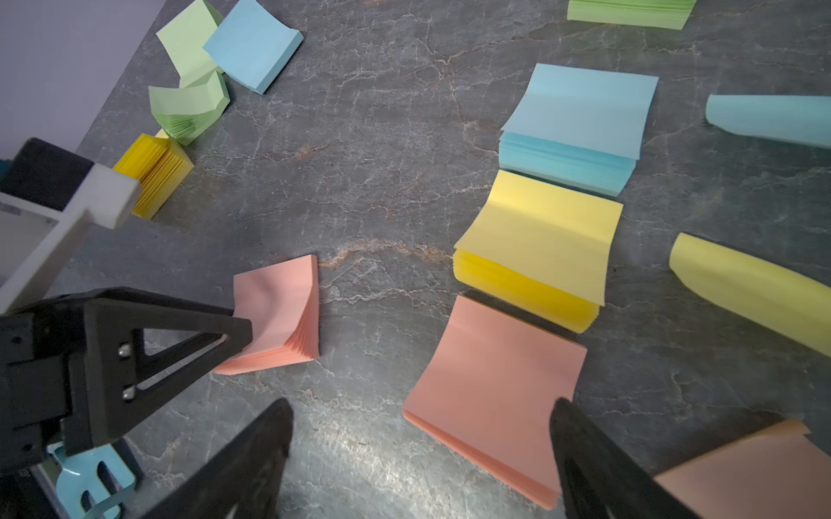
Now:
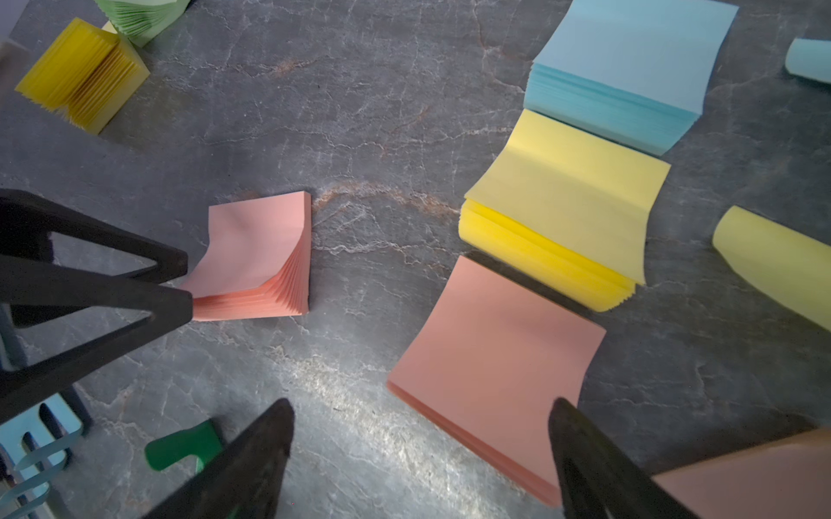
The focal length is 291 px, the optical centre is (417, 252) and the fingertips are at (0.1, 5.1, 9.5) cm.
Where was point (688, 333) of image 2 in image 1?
[661, 346]
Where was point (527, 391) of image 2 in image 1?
[527, 408]
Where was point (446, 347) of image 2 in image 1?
[454, 377]
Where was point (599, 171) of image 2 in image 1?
[565, 214]
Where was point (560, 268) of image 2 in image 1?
[540, 299]
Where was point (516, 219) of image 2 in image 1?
[497, 262]
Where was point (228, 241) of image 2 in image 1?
[253, 302]
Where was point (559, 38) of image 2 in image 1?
[523, 110]
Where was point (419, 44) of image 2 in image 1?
[411, 124]
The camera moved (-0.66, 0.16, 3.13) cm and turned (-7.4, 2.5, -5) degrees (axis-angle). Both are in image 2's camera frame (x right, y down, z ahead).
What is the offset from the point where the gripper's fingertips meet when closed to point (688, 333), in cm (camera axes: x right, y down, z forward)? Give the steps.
Match in image 1: (661, 346)
Lens distortion: small
With the camera's turn undone = (661, 346) rotated by (7.4, -2.5, 5) degrees = (625, 322)
Disparity in x = 625 - 688 = -63 px
Pixels from centre = 625 - 417 = 208 px
Depth = (focal length × move right - pixels from centre × move ahead) / disparity = (291 × (-0.66) - 208 × 3.13) / (-63) = (-192.06 - 651.04) / (-63) = -843.1 / (-63) = 13.4 cm
Right of the camera ≈ 12.5 cm
Down from the camera ≈ 3.5 cm
Offset = (right, down, depth) - fingertips = (12.5, 3.5, 13.4) - (0.1, 5.1, 9.5) = (12.4, -1.6, 3.9) cm
Between the fingers? no
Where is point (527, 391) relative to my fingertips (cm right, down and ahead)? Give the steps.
Match in image 1: (527, 408)
Lens distortion: small
With the camera's turn undone = (527, 408) rotated by (7.4, -2.5, 5) degrees = (495, 368)
Disparity in x = 495 - 527 = -32 px
Pixels from centre = 495 - 417 = 78 px
Depth = (focal length × move right - pixels from centre × move ahead) / disparity = (291 × (-0.66) - 78 × 3.13) / (-32) = (-192.06 - 244.14) / (-32) = -436.2 / (-32) = 13.6 cm
Right of the camera ≈ 5.2 cm
Down from the camera ≈ 6.1 cm
Offset = (right, down, depth) - fingertips = (5.2, 6.1, 13.6) - (0.1, 5.1, 9.5) = (5.1, 1.0, 4.1) cm
Between the fingers? no
